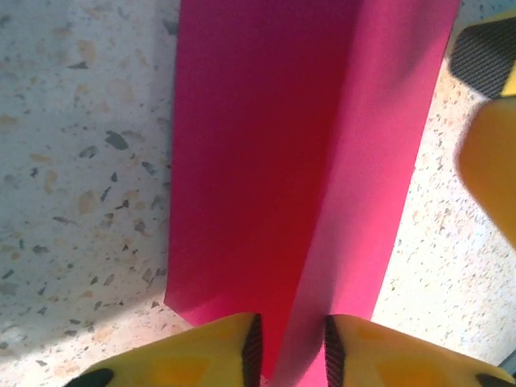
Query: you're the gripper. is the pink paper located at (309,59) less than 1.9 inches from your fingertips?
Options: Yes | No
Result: No
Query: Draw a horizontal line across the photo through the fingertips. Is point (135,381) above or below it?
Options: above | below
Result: below
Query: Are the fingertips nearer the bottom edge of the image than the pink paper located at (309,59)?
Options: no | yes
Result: yes
